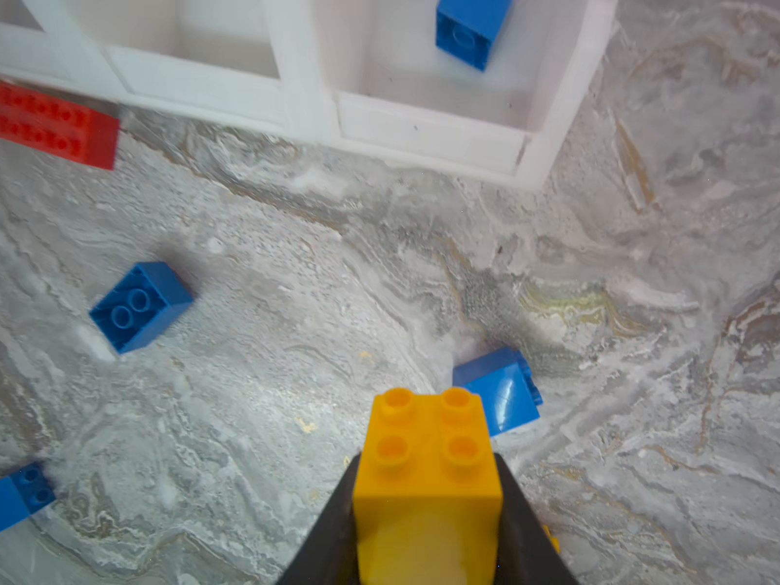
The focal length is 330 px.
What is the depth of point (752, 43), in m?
0.18
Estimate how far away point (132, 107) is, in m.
0.21
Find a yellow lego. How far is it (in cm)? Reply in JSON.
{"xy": [426, 490], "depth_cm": 7.0}
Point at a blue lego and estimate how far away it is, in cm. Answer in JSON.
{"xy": [149, 297], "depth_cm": 20.0}
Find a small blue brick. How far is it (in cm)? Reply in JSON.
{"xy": [468, 19], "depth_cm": 15.6}
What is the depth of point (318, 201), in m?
0.21
